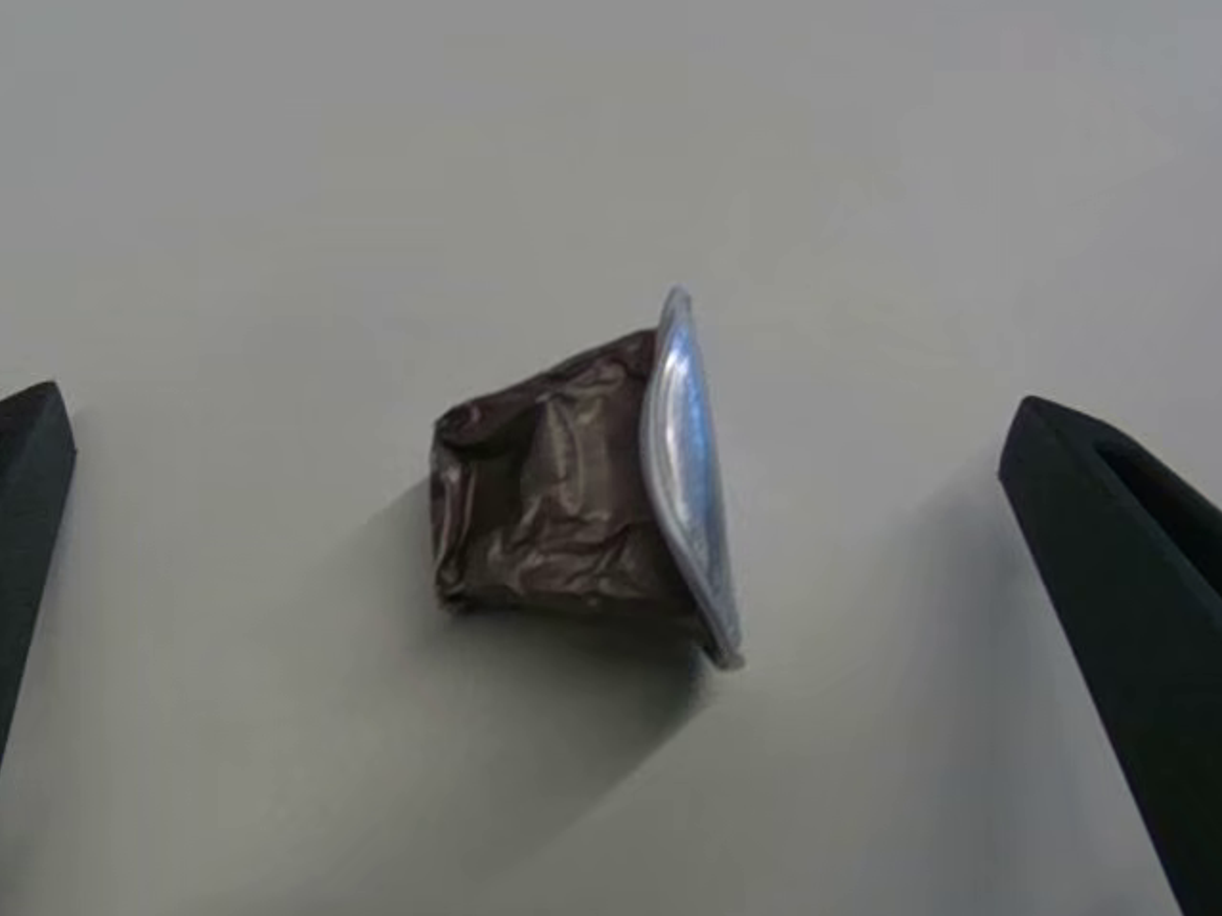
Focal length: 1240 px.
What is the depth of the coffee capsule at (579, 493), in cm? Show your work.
True span ~ 2.7 cm
Endpoints: (431, 512), (720, 477)
Span in the image = sqrt((720 - 431)**2 + (512 - 477)**2) = 291 px
Distance from the camera = focal length * true span / span in the image = 1240 * 2.7 / 291 = 11.5 cm
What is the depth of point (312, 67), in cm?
14.5
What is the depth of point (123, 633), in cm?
12.2
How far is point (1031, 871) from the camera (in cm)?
12.1
